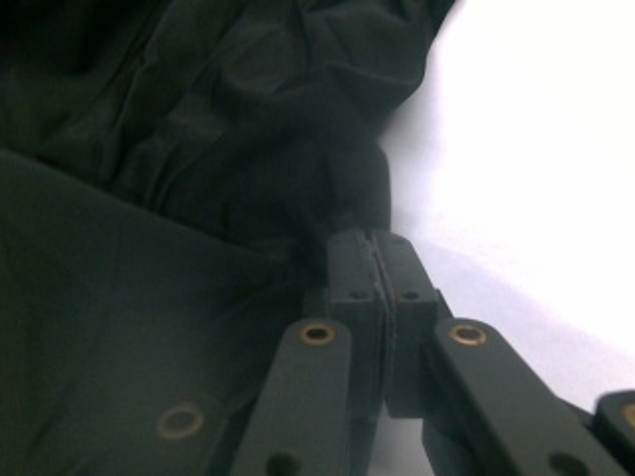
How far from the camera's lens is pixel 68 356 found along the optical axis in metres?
0.116

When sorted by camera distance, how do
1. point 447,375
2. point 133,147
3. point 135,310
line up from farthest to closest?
point 133,147
point 135,310
point 447,375

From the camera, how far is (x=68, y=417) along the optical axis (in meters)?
0.107

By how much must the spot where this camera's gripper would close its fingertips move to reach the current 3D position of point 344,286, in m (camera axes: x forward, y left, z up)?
(-0.032, 0.006, -0.003)

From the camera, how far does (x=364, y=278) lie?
0.272 feet

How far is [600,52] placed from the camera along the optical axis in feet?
0.552

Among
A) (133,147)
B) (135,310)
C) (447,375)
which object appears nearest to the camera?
(447,375)

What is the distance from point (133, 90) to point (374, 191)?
0.106 m

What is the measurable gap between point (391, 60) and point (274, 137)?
56mm

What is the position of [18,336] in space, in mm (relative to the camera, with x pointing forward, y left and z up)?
(122, 84, -28)

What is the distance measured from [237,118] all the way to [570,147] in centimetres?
11.8

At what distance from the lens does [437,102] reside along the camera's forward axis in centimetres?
16.6

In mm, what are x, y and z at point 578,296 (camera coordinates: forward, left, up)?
(127, -78, -18)

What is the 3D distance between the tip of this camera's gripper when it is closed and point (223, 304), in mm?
41

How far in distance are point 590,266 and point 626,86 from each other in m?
0.080

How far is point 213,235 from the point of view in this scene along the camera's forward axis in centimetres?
13.3

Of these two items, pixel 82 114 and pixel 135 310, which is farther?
pixel 82 114

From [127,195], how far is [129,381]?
0.220 ft

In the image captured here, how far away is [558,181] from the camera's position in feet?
0.477

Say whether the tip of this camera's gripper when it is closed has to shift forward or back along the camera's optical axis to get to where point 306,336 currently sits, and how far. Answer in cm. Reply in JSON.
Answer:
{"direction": "back", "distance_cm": 4.3}

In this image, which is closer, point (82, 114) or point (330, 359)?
point (330, 359)

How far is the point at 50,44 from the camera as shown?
187 millimetres

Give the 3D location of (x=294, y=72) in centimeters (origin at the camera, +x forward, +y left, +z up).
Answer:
(15.5, 0.8, 6.0)

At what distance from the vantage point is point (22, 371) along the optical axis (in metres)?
0.116

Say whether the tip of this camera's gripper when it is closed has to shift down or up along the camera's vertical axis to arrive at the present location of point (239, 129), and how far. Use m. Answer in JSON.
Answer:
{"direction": "up", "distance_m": 0.041}

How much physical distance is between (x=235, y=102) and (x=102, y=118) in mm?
58

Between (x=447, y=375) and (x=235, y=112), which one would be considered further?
(x=235, y=112)
